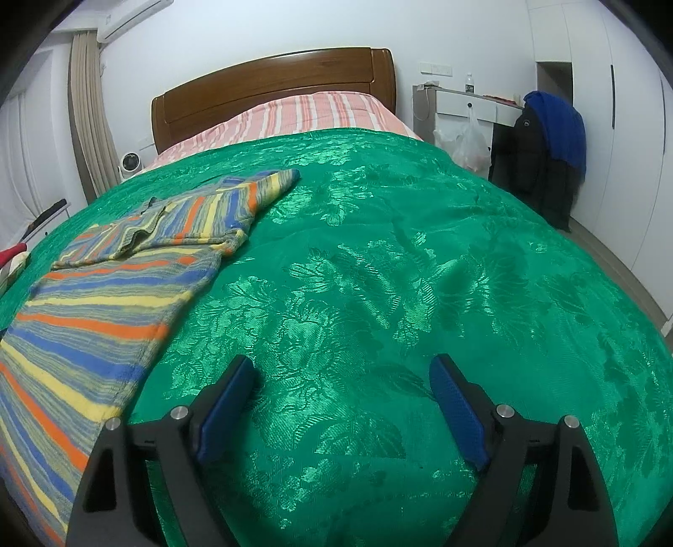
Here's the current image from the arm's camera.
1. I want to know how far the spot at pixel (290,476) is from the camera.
3.2 in
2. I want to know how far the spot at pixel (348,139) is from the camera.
24.3 in
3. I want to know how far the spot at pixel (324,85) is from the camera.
54.6 in
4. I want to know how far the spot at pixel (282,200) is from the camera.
11.5 in
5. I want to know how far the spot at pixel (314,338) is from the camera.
5.3 in
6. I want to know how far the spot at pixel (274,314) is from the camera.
5.8 in
